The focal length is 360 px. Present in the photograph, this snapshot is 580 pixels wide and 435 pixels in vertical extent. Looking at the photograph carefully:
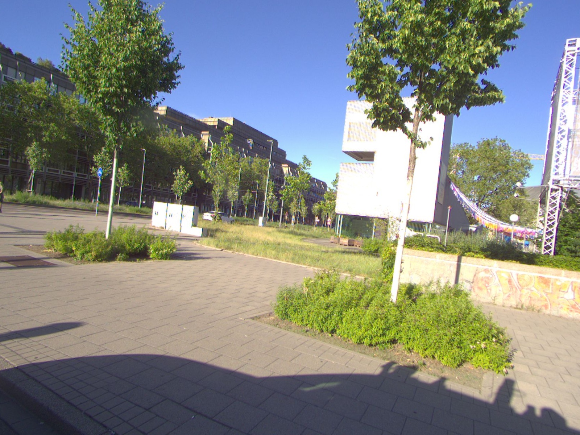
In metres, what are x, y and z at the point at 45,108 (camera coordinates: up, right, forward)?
(14.90, -35.03, 52.96)

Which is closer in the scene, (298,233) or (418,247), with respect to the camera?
(418,247)

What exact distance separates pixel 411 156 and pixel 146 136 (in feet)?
22.5

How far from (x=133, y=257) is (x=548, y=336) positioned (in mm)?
8482

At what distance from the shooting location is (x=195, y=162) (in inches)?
3134

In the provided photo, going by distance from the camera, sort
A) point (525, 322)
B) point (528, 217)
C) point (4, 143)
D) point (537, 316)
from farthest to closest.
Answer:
point (528, 217)
point (4, 143)
point (537, 316)
point (525, 322)

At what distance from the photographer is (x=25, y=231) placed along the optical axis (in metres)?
12.0

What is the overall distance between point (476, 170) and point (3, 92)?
74.2m

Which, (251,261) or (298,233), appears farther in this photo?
(298,233)

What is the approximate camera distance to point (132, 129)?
893 centimetres

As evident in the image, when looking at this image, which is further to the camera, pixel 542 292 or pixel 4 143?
pixel 4 143

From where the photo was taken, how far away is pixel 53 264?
23.0 feet

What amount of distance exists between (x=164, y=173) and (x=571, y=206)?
221ft

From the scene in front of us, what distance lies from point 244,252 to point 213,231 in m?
9.68

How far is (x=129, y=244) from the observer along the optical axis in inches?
337

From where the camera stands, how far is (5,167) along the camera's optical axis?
191ft

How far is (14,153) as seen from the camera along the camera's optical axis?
55.2m

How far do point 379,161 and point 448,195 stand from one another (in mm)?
8845

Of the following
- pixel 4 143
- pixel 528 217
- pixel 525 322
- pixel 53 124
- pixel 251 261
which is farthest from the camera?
pixel 528 217

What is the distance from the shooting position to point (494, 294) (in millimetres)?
7734

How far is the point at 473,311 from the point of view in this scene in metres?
4.30

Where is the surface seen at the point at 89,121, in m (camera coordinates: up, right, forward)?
(13.66, -29.59, 54.32)

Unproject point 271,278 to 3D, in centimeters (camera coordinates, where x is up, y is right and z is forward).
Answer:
(-130, -39, 782)
